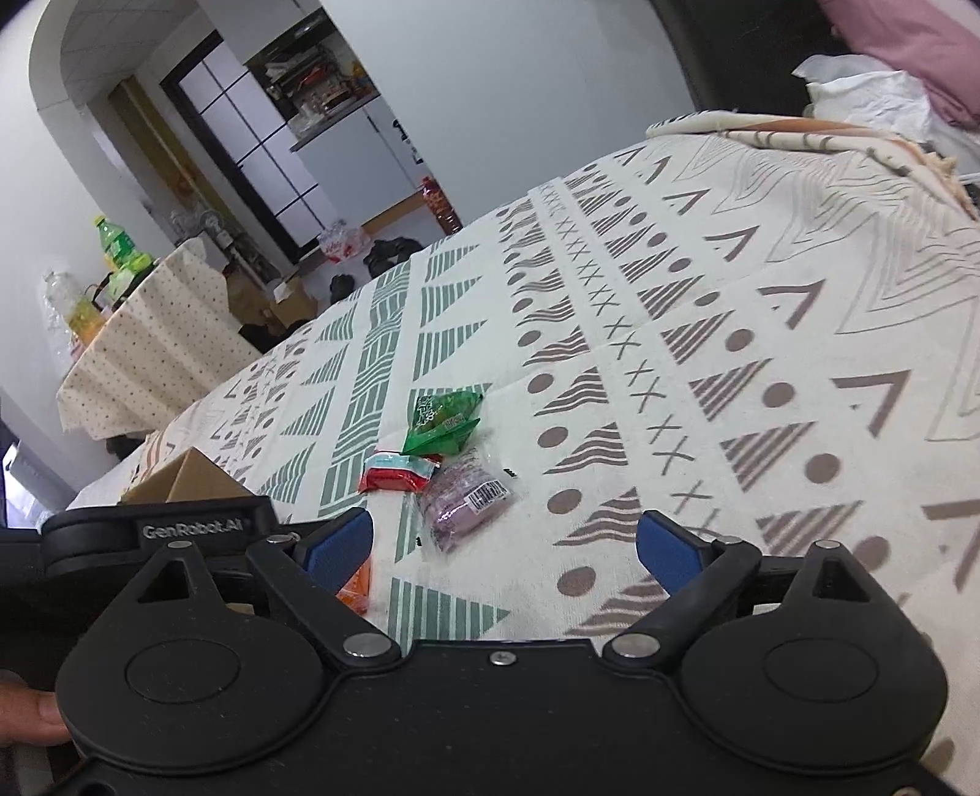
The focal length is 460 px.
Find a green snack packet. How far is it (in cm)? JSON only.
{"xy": [444, 421], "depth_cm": 27.3}
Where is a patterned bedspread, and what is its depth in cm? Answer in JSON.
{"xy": [726, 335], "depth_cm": 23.1}
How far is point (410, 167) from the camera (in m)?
2.322
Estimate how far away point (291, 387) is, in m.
0.500
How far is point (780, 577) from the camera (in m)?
0.075
